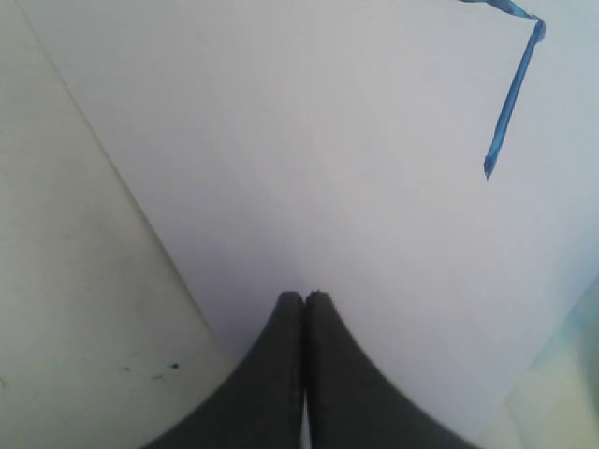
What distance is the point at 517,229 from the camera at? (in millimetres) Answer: 187 mm.
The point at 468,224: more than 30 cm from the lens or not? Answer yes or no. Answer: No.
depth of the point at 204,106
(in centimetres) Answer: 14.3 cm.
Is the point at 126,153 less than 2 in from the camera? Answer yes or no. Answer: No.
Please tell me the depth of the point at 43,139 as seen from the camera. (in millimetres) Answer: 119 mm.
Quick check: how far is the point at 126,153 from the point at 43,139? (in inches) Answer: 0.8 in.
